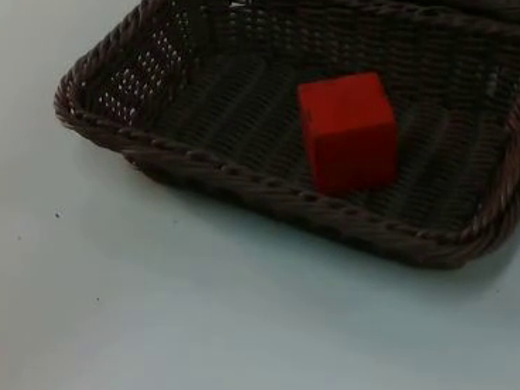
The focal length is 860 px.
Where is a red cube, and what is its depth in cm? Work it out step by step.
Pixel: (349, 133)
Endpoints: (339, 76), (361, 190)
Apparent size = √((361 - 339)² + (190 - 76)²) = 116 px
Actual size ≈ 7.0 cm
Distance from the camera = focal length · actual size / apparent size = 860 · 7.0 / 116 = 51.9 cm
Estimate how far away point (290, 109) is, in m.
0.59
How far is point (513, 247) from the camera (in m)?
0.51
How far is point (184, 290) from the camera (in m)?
0.50
